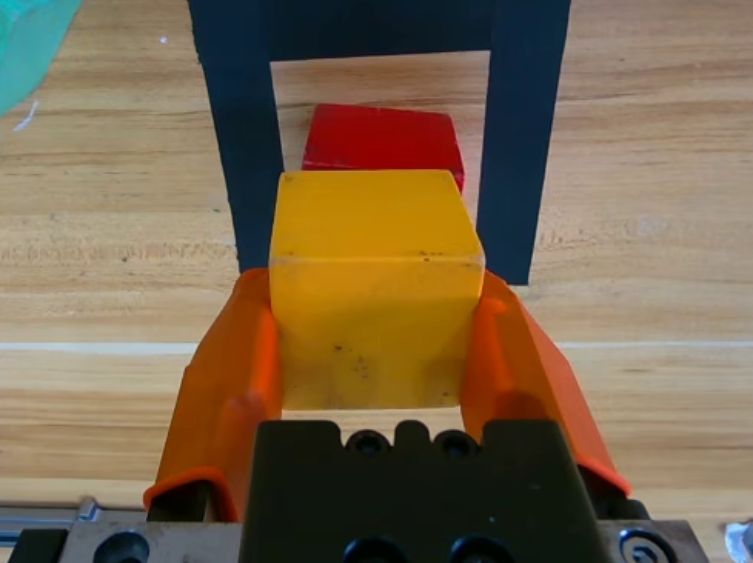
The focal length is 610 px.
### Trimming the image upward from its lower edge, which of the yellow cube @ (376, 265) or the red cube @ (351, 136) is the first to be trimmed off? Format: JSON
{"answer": "the yellow cube"}

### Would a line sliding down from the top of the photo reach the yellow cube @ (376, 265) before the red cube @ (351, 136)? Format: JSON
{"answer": "no"}

